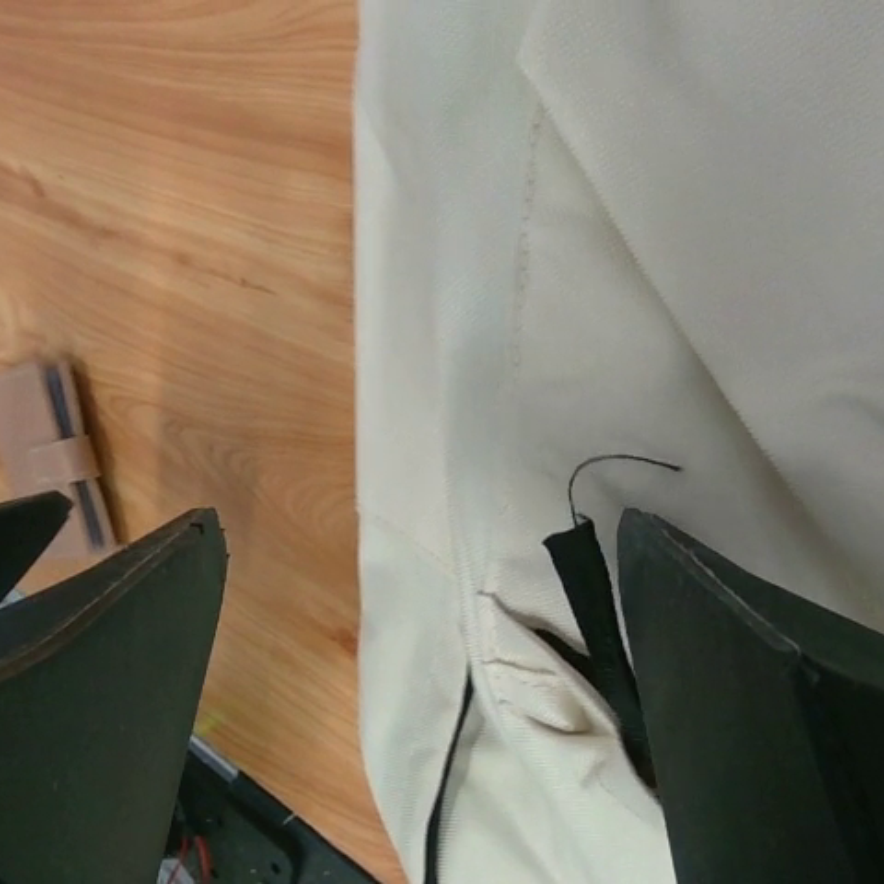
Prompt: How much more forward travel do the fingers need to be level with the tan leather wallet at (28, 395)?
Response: 0.193 m

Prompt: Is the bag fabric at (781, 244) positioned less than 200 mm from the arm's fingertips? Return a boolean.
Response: true

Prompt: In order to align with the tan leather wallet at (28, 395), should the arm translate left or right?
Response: left

